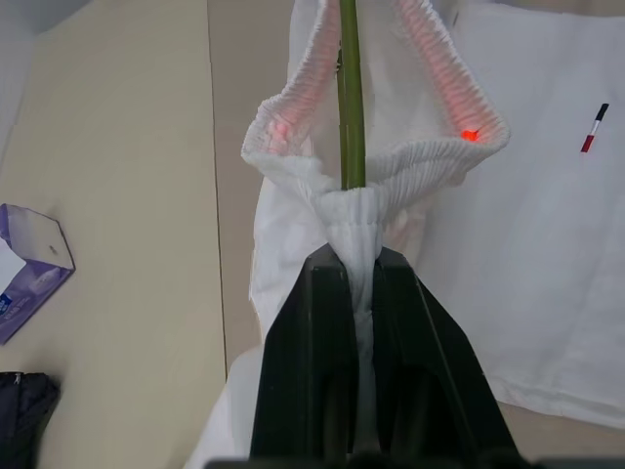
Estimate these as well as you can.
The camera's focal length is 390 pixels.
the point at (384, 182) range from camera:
9.6 centimetres.
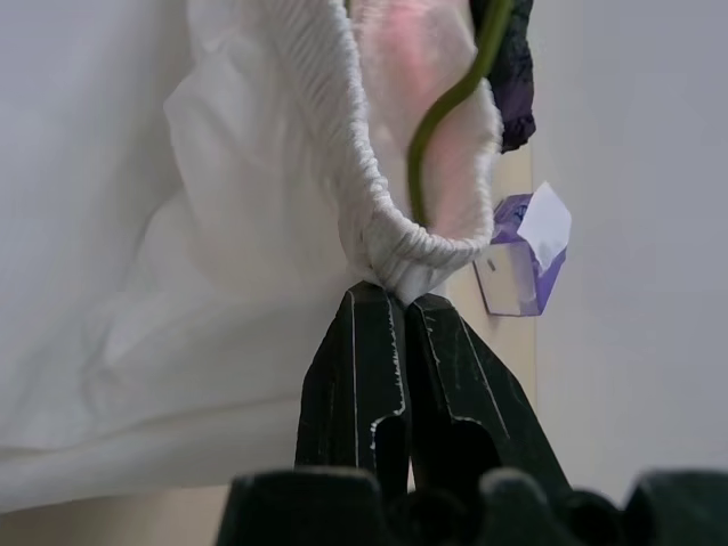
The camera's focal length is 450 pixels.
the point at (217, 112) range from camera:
13.8 centimetres.
